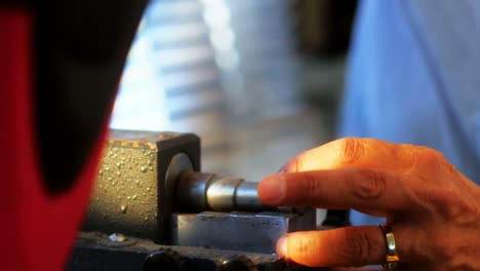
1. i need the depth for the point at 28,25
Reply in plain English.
The range from the camera to the point at 28,25 is 33.6 centimeters.
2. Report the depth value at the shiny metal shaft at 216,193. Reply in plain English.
The distance from the camera to the shiny metal shaft at 216,193 is 54.1 centimeters.
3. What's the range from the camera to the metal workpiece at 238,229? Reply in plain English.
The camera sees the metal workpiece at 238,229 at a depth of 53.0 centimeters.
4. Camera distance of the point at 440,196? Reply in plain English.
The point at 440,196 sits 54.9 centimeters from the camera.
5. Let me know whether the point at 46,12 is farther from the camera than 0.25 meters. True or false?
true
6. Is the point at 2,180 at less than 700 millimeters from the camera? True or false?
true
